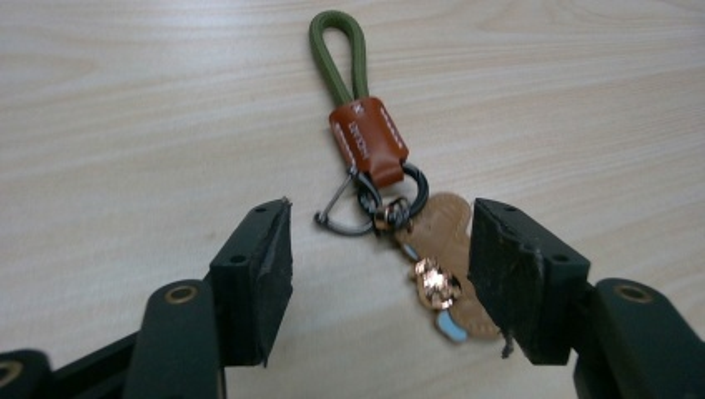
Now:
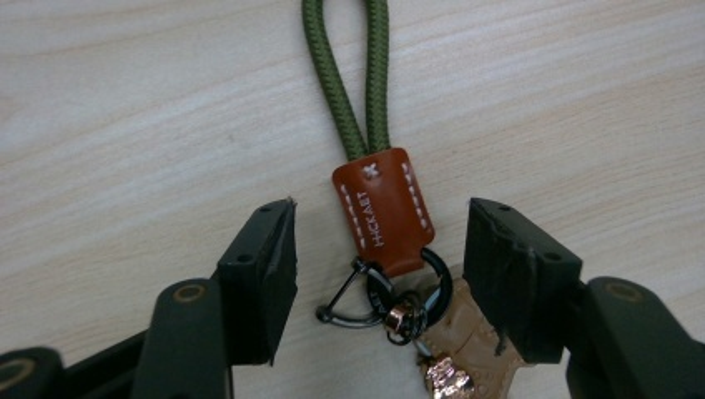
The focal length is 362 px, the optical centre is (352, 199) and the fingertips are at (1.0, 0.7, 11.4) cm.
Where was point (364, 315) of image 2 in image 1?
[357, 226]
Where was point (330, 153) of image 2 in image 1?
[325, 111]
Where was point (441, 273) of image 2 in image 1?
[419, 179]
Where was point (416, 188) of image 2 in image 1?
[392, 124]
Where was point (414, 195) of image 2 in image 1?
[391, 127]
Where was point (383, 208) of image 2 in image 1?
[368, 132]
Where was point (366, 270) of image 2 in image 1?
[357, 174]
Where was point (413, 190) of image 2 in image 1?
[390, 124]
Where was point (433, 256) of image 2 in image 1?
[411, 167]
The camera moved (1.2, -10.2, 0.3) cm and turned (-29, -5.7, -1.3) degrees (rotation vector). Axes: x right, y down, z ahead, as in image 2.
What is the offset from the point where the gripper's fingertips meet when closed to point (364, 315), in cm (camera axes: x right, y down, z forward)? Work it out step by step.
Same point in image 1: (357, 226)
Lens distortion: small
Without the rotation = (357, 226) rotated by (29, 5.7, 1.3) degrees = (398, 32)
Disparity in y = 32 - 315 = -283 px
Pixels from centre = 32 - 199 = -167 px
Depth = (focal length · move down - pixels from centre · move ahead) / disparity = (362 · (-10.2) - (-167) · 0.3) / (-283) = (-3692.4 - (-50.1)) / (-283) = -3642.3 / (-283) = 12.9 cm
Right of the camera = (x - centre x) · depth / focal length = (364 - 352) · 12.9 / 362 = 0.4 cm
Down from the camera = (y - centre y) · depth / focal length = (315 - 199) · 12.9 / 362 = 4.1 cm
From the fingertips = (right, down, depth) - fingertips = (0.4, 4.1, 12.9) - (1.0, 0.7, 11.4) = (-0.6, 3.4, 1.5) cm
Between the fingers? no
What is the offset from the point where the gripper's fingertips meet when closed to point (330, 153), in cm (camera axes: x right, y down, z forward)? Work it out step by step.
Same point in image 1: (325, 111)
Lens distortion: small
Without the rotation = (325, 111) rotated by (29, 5.7, 1.3) degrees = (364, -134)
Disparity in y = -134 - 153 = -287 px
Pixels from centre = -134 - 199 = -333 px
Depth = (focal length · move down - pixels from centre · move ahead) / disparity = (362 · (-10.2) - (-333) · 0.3) / (-287) = (-3692.4 - (-99.9)) / (-287) = -3592.5 / (-287) = 12.5 cm
Right of the camera = (x - centre x) · depth / focal length = (330 - 352) · 12.5 / 362 = -0.8 cm
Down from the camera = (y - centre y) · depth / focal length = (153 - 199) · 12.5 / 362 = -1.6 cm
From the fingertips = (right, down, depth) - fingertips = (-0.8, -1.6, 12.5) - (1.0, 0.7, 11.4) = (-1.8, -2.3, 1.1) cm
Between the fingers? no
